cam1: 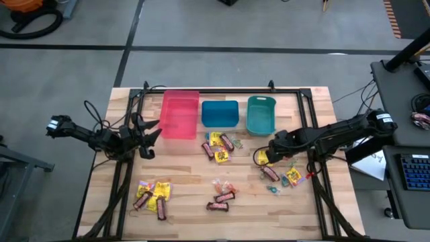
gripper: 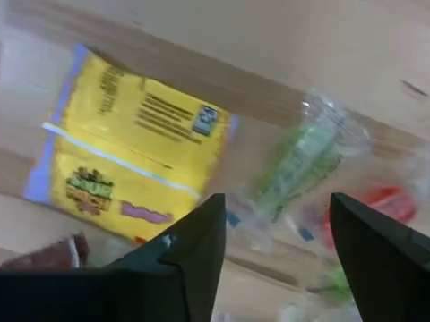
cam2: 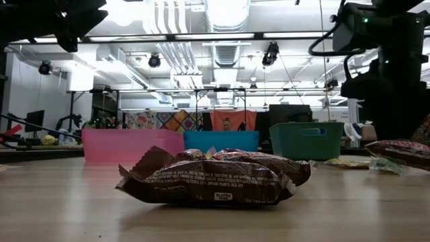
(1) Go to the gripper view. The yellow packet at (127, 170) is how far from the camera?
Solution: ~13.4 cm
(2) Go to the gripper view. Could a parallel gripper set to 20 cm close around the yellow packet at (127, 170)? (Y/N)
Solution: Y
